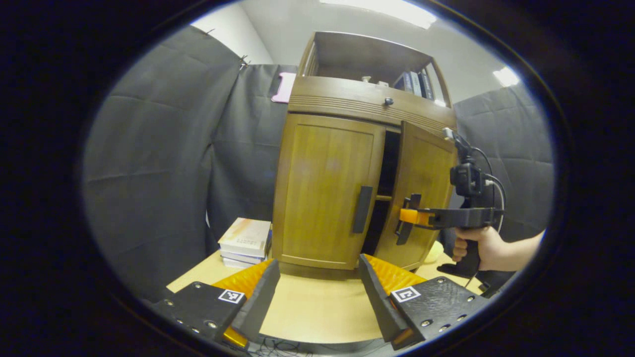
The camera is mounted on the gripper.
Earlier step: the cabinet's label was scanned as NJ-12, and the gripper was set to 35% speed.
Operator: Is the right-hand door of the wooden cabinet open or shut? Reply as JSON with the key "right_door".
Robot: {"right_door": "open"}
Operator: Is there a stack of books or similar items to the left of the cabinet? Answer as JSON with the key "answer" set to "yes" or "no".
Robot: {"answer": "yes"}
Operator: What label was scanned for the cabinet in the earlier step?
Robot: The cabinet's label was scanned as NJ-12.
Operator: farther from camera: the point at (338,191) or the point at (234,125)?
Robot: point at (234,125)
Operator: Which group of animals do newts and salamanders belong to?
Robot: Amphibians
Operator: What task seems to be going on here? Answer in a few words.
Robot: Opening or closing a cabinet door
